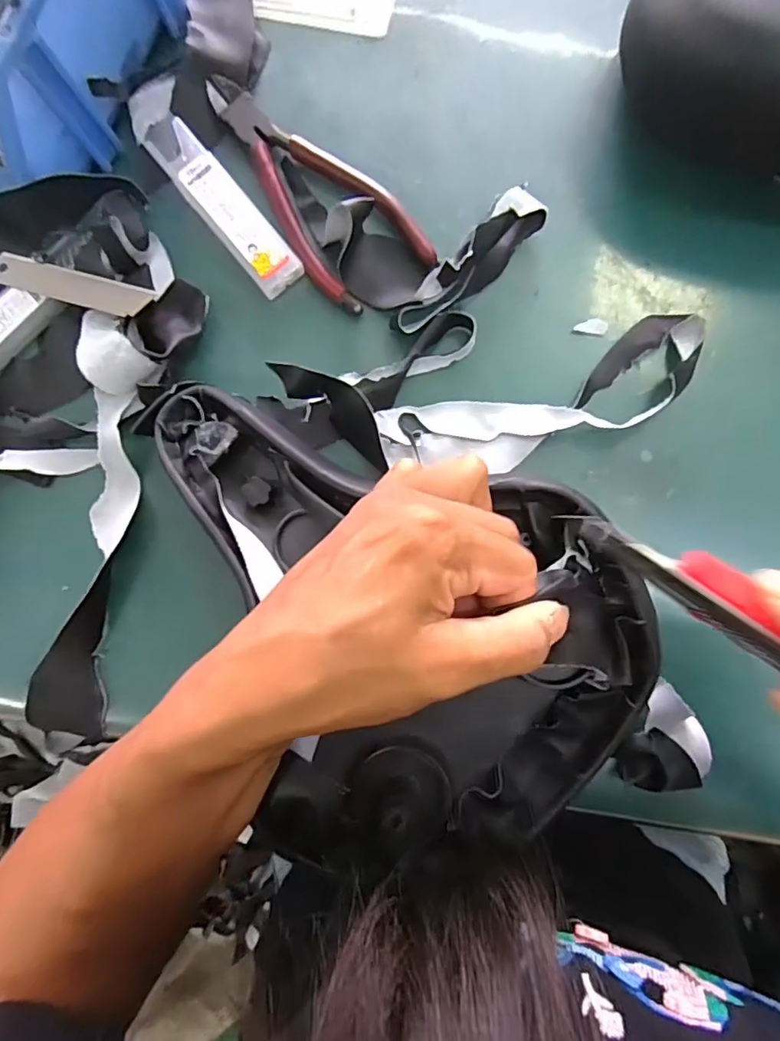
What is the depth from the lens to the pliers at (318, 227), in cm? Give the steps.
Opposite edges: (214, 75), (399, 307)
True span parallel to the image plane ~ 16.2 cm
Span in the image = sqrt((399 - 214)**2 + (307 - 75)**2) = 297 px
Focal length ~ 540 px
Depth = focal length * true span / span in the image = 540 * 16.2 / 297 = 29.5 cm
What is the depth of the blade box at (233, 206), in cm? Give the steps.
Opposite edges: (154, 124), (290, 286)
True span parallel to the image plane ~ 11.5 cm
Span in the image = sqrt((290 - 154)**2 + (286 - 124)**2) = 212 px
Depth = focal length * true span / span in the image = 540 * 11.5 / 212 = 29.3 cm
